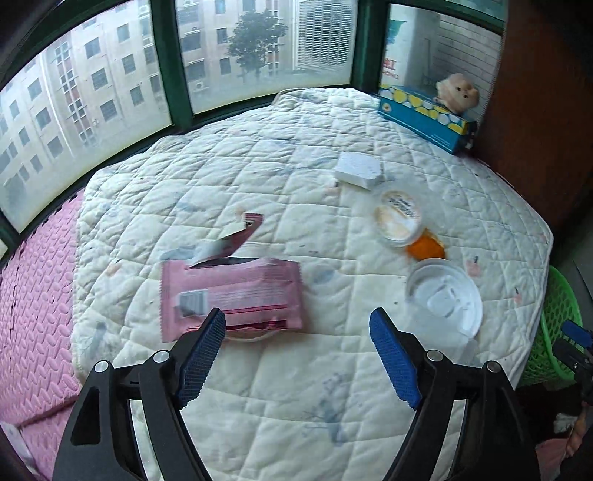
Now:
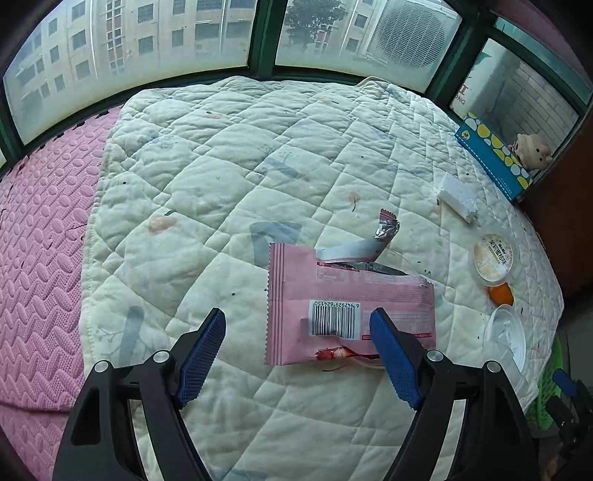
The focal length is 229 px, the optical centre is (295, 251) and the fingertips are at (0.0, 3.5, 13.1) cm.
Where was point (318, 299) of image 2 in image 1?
[183, 291]
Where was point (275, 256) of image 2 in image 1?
[165, 270]
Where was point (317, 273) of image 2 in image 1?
[184, 275]
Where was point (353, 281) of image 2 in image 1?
[206, 274]
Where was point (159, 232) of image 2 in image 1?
[112, 274]
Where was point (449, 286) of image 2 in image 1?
[347, 259]
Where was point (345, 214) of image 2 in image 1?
[231, 226]
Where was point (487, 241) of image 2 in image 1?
[387, 201]
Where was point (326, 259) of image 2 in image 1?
[192, 264]
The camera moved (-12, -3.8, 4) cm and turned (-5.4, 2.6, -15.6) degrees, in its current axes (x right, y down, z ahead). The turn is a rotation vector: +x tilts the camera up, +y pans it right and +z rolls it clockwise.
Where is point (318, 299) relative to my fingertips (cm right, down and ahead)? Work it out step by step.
Match in image 1: (183, 291)
Lens distortion: too large to triangulate
Estimated depth ≈ 13.3 cm
Right of the camera = (x - centre x) · depth / focal length = (318 - 295) · 13.3 / 229 = 1.3 cm
Down from the camera = (y - centre y) · depth / focal length = (299 - 251) · 13.3 / 229 = 2.8 cm
Offset = (right, down, depth) - fingertips = (1.3, 2.8, 13.3) - (0.0, 3.5, 13.1) = (1.3, -0.7, 0.2) cm
Between the fingers? yes
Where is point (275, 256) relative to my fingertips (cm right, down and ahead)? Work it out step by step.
Match in image 1: (165, 270)
Lens distortion: too large to triangulate
Estimated depth ≈ 15.0 cm
Right of the camera = (x - centre x) · depth / focal length = (275 - 295) · 15.0 / 229 = -1.3 cm
Down from the camera = (y - centre y) · depth / focal length = (256 - 251) · 15.0 / 229 = 0.3 cm
Offset = (right, down, depth) - fingertips = (-1.3, 0.3, 15.0) - (0.0, 3.5, 13.1) = (-1.3, -3.2, 1.9) cm
Between the fingers? no
